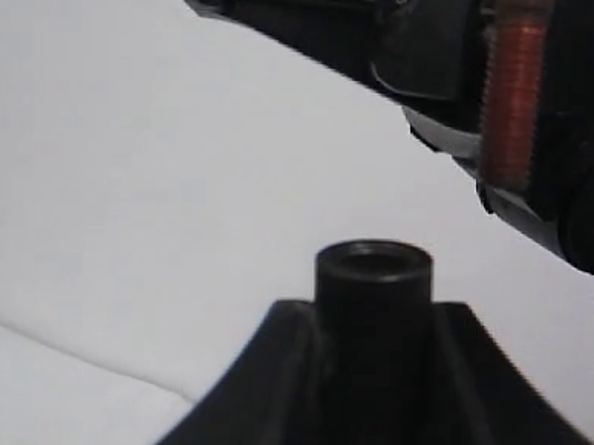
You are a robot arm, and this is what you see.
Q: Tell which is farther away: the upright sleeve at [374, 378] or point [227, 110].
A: point [227, 110]
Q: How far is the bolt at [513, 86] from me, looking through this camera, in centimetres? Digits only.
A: 12.1
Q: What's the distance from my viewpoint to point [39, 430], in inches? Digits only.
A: 27.7
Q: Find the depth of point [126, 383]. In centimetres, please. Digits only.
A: 80.8
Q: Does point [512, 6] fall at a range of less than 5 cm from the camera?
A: No
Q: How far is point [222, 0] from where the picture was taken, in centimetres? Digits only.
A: 19.5
